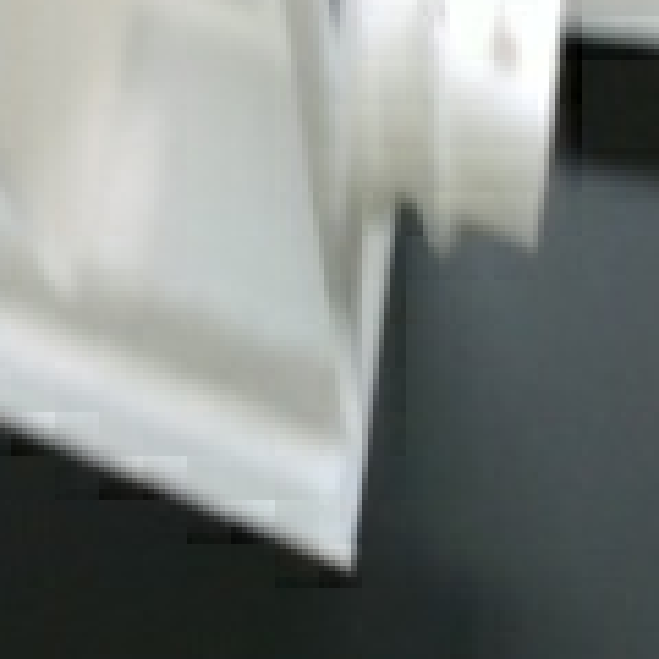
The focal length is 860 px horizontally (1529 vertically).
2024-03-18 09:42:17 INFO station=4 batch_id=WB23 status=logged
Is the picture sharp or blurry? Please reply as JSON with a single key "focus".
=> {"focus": "blurry"}
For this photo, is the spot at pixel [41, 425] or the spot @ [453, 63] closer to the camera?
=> The spot @ [453, 63].
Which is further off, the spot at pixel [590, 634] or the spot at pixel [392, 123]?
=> The spot at pixel [590, 634].
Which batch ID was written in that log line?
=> The batch ID in the log line is WB23.
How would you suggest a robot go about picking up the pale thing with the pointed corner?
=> Approach it slowly and grip it gently, since it's unclear what it is made of or how sturdy it is.
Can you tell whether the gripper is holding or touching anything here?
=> I can't tell, because the view is too blurry and close to show clearly what is the gripper and what is an object.
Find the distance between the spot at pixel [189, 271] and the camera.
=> 18.3 cm.
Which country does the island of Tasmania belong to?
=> Tasmania belongs to Australia.
